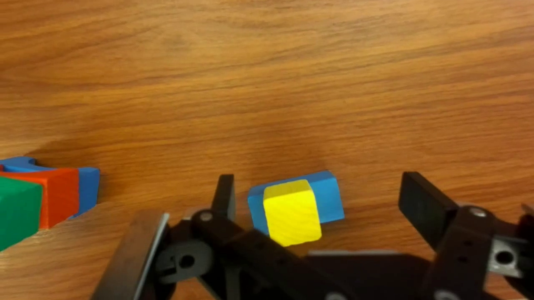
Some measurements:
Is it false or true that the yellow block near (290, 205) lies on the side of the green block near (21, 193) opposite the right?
false

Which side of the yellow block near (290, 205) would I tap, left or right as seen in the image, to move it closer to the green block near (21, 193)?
right

